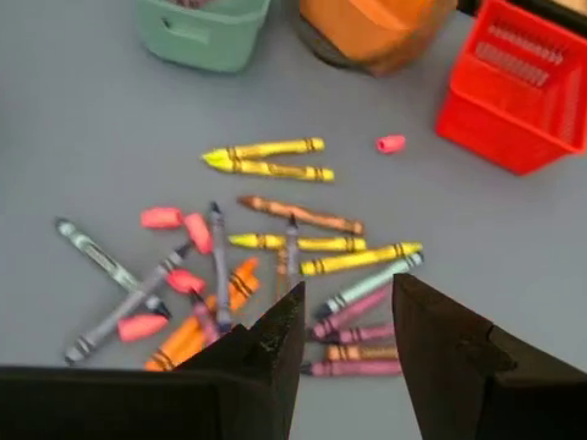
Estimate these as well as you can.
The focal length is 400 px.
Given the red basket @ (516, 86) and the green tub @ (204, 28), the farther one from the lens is the red basket.
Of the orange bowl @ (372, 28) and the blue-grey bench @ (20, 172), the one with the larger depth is the orange bowl.
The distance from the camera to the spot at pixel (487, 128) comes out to 31 cm.
